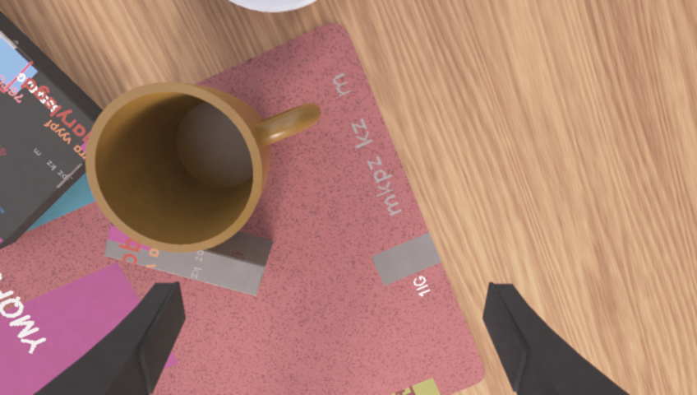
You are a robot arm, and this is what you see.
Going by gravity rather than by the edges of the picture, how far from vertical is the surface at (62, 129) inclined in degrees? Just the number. 90
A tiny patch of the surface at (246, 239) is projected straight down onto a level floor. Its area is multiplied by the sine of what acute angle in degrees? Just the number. 0
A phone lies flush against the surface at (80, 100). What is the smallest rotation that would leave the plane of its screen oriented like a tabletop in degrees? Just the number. 90
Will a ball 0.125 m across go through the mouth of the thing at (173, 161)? no
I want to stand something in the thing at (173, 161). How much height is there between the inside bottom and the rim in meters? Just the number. 0.083
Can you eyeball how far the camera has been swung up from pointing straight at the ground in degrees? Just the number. 15
